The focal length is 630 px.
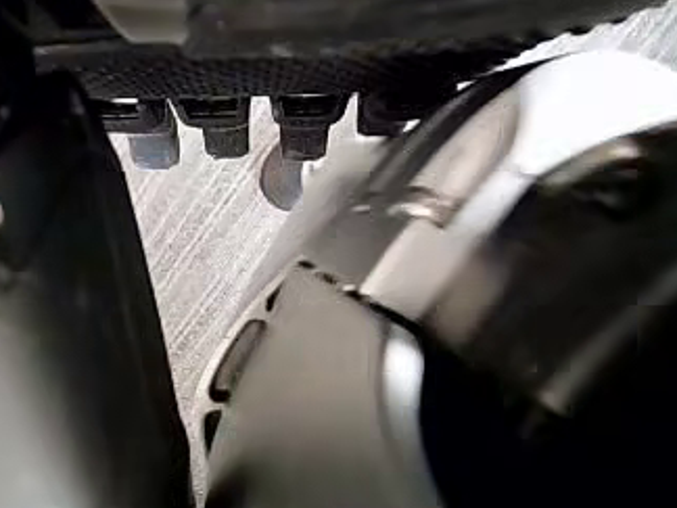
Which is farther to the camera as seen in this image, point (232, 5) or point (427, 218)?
point (427, 218)

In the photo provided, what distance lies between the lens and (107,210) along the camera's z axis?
0.059m

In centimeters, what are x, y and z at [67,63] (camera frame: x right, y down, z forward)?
(-3.2, -2.2, 7.2)

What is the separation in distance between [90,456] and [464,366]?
0.036m

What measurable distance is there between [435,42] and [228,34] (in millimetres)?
27

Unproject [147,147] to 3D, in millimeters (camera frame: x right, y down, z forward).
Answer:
(-40, -22, 130)

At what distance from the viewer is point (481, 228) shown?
0.071 meters

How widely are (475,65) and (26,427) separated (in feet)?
0.235

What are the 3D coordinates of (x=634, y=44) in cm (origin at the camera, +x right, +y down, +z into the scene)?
(25.8, -18.4, 61.4)

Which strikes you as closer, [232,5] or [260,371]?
[232,5]

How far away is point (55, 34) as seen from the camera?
2.43 inches

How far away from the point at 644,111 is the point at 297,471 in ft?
0.185

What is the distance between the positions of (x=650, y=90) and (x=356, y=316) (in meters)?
0.046

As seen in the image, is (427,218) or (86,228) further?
(427,218)

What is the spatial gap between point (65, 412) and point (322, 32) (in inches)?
1.54

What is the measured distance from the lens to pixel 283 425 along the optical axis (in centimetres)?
6.5

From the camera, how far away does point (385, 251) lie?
7.6 cm

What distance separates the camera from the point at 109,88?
0.288 feet

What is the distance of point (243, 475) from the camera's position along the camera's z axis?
0.066 m

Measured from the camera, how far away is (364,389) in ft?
0.198

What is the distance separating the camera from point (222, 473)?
0.070 meters
